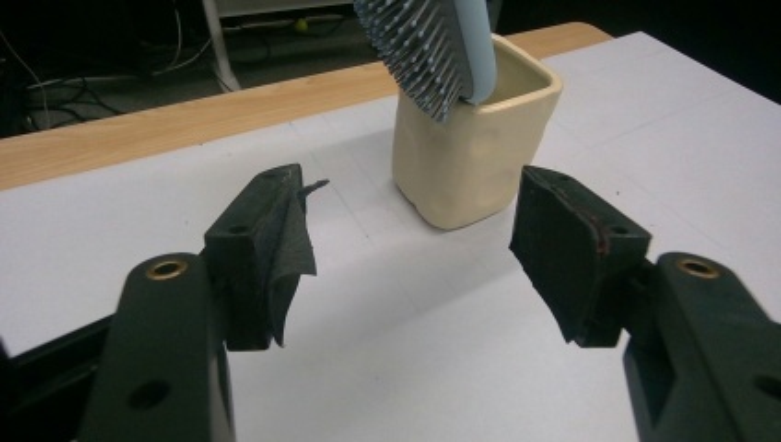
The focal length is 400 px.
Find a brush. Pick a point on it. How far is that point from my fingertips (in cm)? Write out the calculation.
Where the fingertips would meet: at (408, 204), depth: about 10.8 cm
Brush: at (430, 34), depth: about 16.1 cm
Ahead = object depth - fingertip depth = 16.1 - 10.8 = 5.3 cm
Right of the fingertips: about 1.1 cm
Down from the fingertips: about -7.1 cm
Total distance = sqrt(ahead^2 + right^2 + down^2) = sqrt(5.3^2 + 1.1^2 + (-7.1)^2) = 8.9 cm
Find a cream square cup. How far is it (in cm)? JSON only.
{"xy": [463, 157], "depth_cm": 23.7}
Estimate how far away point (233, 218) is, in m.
0.083
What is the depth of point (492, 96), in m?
0.294
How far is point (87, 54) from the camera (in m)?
1.424
